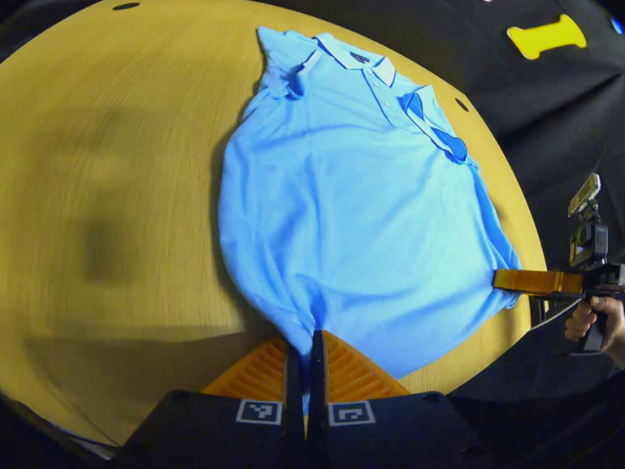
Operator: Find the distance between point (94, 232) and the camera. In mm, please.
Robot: That's 112 mm.
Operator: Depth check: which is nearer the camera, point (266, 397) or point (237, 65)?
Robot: That would be point (266, 397).
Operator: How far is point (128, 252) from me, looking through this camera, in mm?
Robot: Close to 120 mm.
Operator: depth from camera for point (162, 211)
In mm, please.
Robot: Roughly 138 mm from the viewpoint.
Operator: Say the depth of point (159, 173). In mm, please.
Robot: 144 mm, roughly.
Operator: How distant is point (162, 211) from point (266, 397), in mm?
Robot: approx 127 mm
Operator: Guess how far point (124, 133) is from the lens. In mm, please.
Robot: Close to 137 mm.
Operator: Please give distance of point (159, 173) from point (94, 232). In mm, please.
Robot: My estimate is 61 mm.
